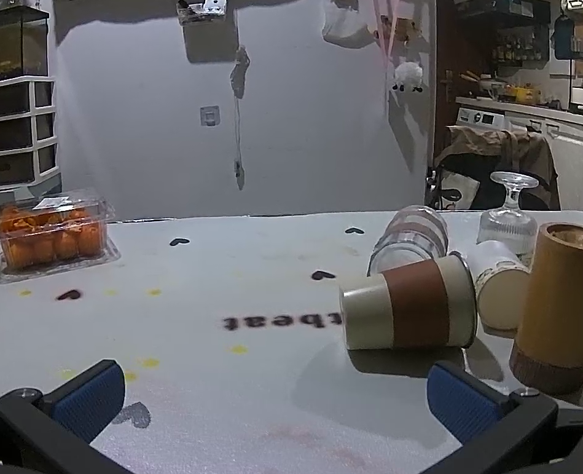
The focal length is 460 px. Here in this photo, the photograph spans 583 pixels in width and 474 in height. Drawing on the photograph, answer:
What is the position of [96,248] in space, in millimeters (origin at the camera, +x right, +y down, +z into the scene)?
(-267, 13, 588)

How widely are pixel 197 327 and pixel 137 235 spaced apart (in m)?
0.299

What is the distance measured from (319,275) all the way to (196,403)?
256 millimetres

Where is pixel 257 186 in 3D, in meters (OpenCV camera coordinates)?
(-0.100, -0.149, 1.352)

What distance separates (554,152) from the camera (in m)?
2.145

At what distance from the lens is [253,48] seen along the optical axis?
1.224 metres

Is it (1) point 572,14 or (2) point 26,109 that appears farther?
(1) point 572,14

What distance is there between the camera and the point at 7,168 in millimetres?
1027

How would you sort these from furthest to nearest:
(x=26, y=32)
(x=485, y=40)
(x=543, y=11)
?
(x=485, y=40) → (x=543, y=11) → (x=26, y=32)

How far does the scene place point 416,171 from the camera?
4.545 feet

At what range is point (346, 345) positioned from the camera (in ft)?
1.269

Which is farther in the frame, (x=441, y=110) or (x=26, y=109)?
(x=441, y=110)

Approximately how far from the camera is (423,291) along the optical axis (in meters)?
0.346

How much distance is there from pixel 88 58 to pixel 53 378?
1.133m

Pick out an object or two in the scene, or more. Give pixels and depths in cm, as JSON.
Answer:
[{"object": "sleeved cup", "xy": [410, 309], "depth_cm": 34.4}, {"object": "small white cup", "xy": [501, 288], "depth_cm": 39.0}, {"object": "white heart-printed table", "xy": [216, 300], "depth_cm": 46.7}]

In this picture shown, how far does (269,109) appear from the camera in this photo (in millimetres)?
1286

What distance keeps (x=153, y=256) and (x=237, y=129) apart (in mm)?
787

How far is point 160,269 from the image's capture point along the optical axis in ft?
1.781
